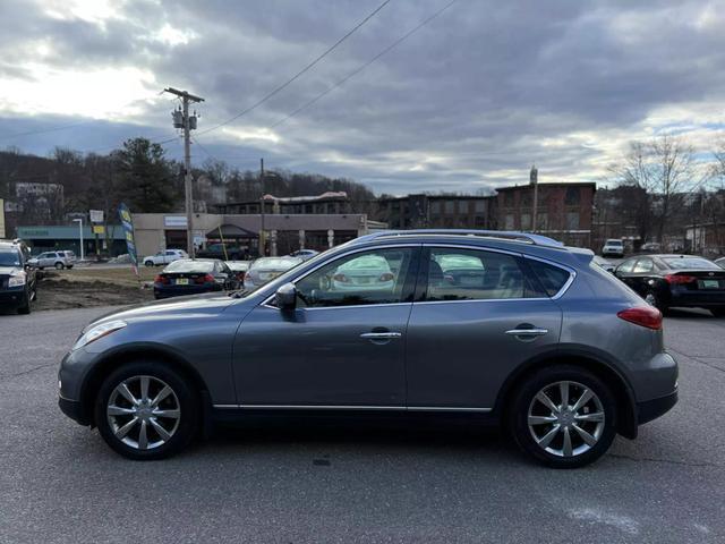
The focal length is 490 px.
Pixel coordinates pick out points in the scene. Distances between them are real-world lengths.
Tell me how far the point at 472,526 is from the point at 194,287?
1151 centimetres

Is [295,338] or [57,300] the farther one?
[57,300]

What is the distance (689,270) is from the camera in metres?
10.8

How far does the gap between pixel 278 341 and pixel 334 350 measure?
1.38 ft

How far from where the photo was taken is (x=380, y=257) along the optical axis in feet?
12.6

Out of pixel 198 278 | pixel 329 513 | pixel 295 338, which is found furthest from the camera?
pixel 198 278

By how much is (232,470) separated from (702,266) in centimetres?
1147

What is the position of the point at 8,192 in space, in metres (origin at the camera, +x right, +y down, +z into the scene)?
(-57.10, -12.88, 79.56)

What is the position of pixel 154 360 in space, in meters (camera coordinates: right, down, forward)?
(-1.56, 0.67, 3.70)

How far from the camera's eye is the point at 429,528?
2859mm

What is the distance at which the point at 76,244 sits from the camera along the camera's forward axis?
70.0m

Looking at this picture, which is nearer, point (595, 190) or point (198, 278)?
point (198, 278)

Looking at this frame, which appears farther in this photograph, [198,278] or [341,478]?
[198,278]

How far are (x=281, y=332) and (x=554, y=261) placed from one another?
213cm

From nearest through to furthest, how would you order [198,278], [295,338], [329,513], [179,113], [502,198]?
[329,513] → [295,338] → [198,278] → [179,113] → [502,198]

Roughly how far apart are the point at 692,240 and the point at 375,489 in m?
51.0

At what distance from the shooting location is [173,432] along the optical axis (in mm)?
3695

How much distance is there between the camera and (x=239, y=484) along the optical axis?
3.36 meters

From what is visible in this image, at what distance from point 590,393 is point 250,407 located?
249 cm

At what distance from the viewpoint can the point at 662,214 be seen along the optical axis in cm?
4481

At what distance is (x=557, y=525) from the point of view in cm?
290

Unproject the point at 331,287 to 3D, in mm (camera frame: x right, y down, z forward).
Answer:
(-239, 117, 3785)

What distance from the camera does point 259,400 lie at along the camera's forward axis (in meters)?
3.65
